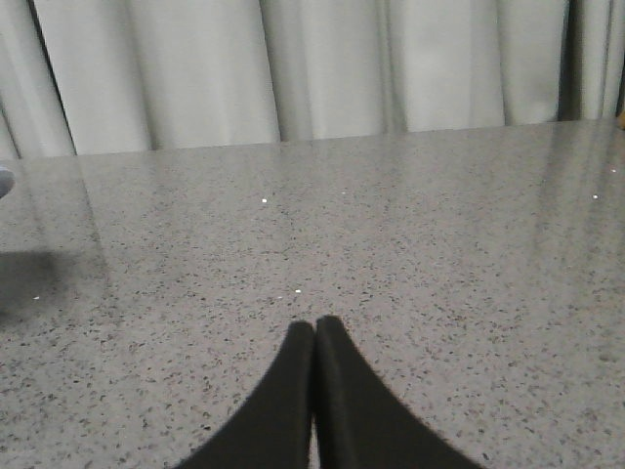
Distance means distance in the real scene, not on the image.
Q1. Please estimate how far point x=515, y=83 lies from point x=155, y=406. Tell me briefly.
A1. Straight-line distance, point x=515, y=83 to point x=155, y=406: 565 mm.

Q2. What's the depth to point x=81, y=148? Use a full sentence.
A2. Point x=81, y=148 is at a depth of 618 mm.

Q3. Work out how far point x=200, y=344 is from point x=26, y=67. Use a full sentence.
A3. Between point x=200, y=344 and point x=26, y=67, the distance is 487 mm.

